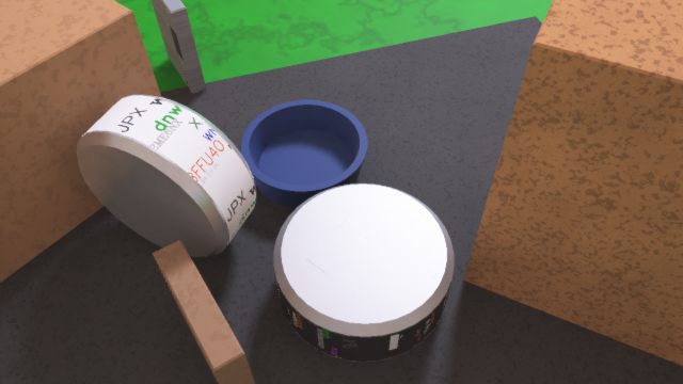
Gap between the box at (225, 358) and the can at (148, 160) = 1.0 cm
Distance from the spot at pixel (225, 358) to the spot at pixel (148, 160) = 8.9 cm
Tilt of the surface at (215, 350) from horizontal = 0°
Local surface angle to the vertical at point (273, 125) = 11°
